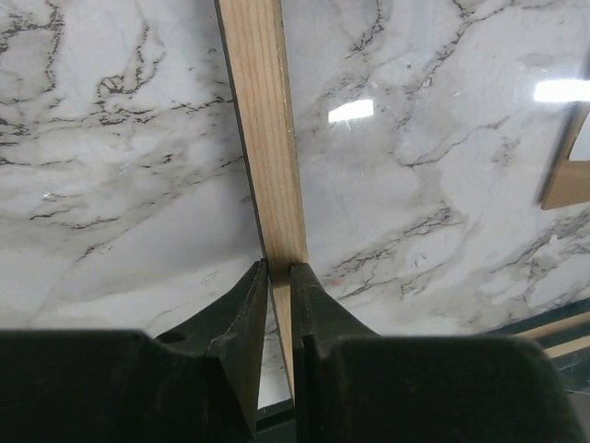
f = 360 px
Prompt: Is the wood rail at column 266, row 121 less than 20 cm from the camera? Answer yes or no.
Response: yes

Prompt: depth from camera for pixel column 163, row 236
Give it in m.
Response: Roughly 0.149 m.

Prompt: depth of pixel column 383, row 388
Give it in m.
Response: About 0.031 m.

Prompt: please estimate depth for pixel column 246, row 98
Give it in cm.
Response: Estimated at 11.1 cm.

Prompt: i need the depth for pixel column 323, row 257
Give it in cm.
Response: Its depth is about 17.8 cm.

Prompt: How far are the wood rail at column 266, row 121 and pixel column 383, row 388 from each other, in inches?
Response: Approximately 3.9 in.

